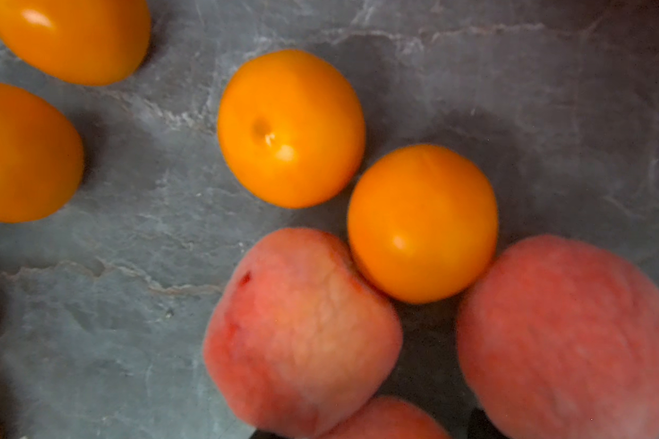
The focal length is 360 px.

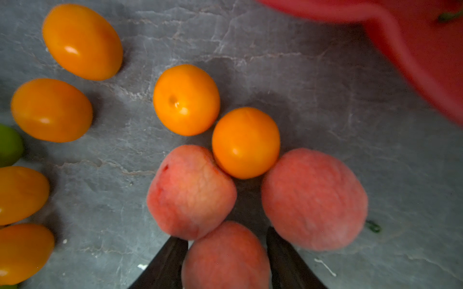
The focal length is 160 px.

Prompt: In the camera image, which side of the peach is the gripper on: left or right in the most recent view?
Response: Left

